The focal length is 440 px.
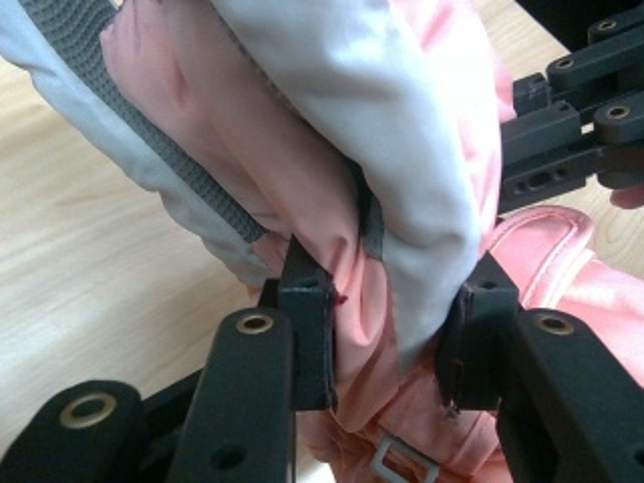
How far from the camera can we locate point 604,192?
31.8 cm

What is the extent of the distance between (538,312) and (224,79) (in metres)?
0.07

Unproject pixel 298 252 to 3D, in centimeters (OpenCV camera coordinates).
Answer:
(-0.5, 0.2, 9.1)

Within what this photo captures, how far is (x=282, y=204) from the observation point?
0.08m

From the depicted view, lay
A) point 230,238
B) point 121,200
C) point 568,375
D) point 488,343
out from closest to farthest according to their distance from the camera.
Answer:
point 568,375 → point 488,343 → point 230,238 → point 121,200

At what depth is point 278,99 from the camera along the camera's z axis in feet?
0.24

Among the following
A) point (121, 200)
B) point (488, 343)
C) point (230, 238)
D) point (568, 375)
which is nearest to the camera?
point (568, 375)

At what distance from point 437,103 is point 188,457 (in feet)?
0.18

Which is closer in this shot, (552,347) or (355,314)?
(552,347)

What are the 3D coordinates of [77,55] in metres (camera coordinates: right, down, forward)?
(-0.047, -0.036, 0.086)

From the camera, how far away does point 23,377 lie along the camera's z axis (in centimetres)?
18.6

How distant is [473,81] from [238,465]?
71 millimetres

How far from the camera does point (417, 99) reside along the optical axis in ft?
0.20

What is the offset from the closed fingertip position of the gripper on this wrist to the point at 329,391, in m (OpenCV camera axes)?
(-0.012, 0.022, -0.027)

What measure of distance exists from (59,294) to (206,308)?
65 mm

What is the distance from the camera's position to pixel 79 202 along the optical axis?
221 mm

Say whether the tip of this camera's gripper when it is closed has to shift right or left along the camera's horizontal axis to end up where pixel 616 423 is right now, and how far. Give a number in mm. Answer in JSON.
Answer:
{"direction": "right", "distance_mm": 22}

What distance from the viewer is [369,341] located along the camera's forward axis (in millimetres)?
87

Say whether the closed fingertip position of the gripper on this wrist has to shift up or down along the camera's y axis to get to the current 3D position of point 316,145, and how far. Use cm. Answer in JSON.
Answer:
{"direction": "up", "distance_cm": 2.5}

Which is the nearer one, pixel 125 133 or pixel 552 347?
pixel 552 347

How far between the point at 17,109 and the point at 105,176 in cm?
5.9

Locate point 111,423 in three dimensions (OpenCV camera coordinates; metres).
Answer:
(-0.027, 0.023, 0.056)

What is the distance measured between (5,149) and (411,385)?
0.763ft

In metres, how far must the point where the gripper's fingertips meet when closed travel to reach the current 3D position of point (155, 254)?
0.14

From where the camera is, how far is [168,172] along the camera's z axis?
0.09 metres

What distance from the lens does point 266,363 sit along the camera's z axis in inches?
2.55

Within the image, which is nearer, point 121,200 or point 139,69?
point 139,69
